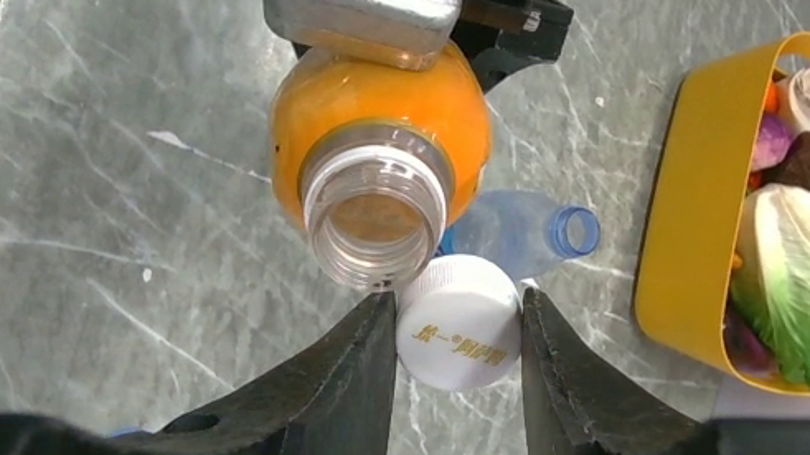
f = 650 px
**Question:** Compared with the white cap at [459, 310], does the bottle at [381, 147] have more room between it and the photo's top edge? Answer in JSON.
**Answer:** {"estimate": "no"}

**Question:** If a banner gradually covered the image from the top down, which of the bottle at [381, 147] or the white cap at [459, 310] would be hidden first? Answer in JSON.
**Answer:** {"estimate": "the bottle"}

